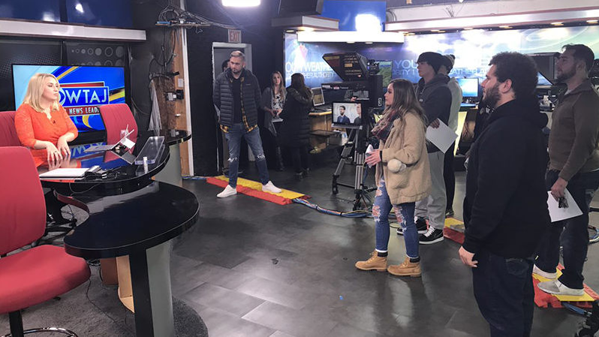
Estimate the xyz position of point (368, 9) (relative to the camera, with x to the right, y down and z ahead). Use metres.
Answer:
(1.35, -3.13, 9.26)

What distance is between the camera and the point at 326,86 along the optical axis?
5.80 m

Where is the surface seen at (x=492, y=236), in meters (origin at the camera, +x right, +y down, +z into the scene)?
(0.80, 0.28, 1.96)

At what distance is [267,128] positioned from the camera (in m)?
7.31

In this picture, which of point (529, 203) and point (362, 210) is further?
point (362, 210)

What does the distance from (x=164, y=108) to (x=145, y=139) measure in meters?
2.79

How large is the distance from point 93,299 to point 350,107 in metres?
3.17

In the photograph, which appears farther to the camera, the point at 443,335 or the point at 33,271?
the point at 443,335

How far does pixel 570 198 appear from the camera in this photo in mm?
2869

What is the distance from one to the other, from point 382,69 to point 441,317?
7976 millimetres

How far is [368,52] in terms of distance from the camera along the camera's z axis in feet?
34.7

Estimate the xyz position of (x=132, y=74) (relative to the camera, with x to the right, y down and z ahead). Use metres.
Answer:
(-2.48, -1.39, 6.99)

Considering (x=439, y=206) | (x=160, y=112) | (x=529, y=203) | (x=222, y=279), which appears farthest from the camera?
(x=160, y=112)

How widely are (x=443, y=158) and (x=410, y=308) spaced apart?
1.68m

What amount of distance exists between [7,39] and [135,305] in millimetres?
4582

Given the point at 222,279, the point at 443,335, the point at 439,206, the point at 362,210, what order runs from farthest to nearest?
1. the point at 362,210
2. the point at 439,206
3. the point at 222,279
4. the point at 443,335

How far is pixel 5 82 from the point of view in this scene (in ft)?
17.8

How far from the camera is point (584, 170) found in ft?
9.85

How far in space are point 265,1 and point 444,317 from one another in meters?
5.97

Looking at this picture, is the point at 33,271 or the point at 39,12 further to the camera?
the point at 39,12

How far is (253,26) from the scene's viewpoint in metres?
7.35

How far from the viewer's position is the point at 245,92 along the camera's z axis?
553 centimetres

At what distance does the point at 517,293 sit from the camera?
198 centimetres
